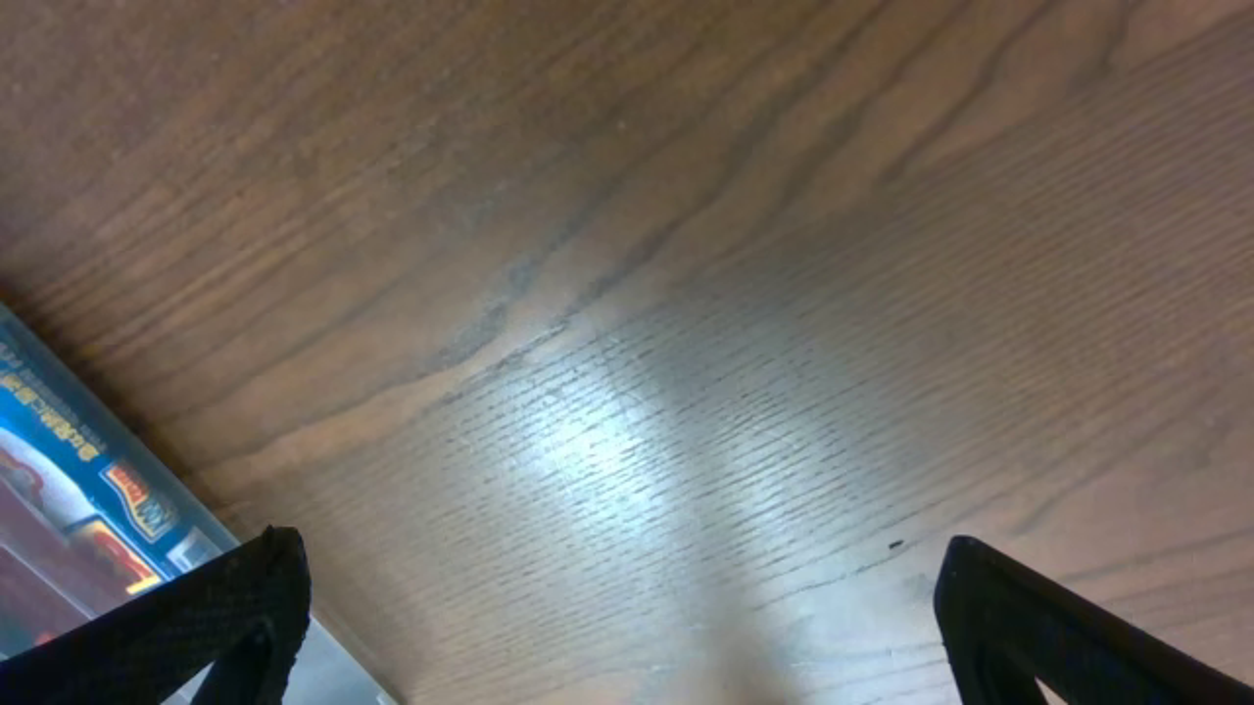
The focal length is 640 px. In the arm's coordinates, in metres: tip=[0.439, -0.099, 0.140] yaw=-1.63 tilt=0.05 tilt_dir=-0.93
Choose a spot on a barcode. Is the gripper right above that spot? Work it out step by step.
Barcode: pixel (189, 551)
Going straight down, the gripper lands at: (609, 286)
Gap right in the image ~ -0.172 m
Gap up in the image ~ -0.105 m
Image right, in the arm's axes = (cos(yaw), sin(yaw)) = (cos(-1.63), sin(-1.63)) = (-0.059, -0.998)
Image up, in the arm's axes = (-sin(yaw), cos(yaw)) = (0.998, -0.059)
Move = gap right * image right + gap up * image up = -0.172 * (-0.059, -0.998) + (-0.105) * (0.998, -0.059) = (-0.095, 0.178) m
Goal = tip + move = (0.439, -0.099) + (-0.095, 0.178) = (0.344, 0.079) m
Distance to move = sqrt((-0.095)**2 + 0.178**2) = 0.202 m
Lined up (within 0.02 m)? 0.202 >= 0.02, so no
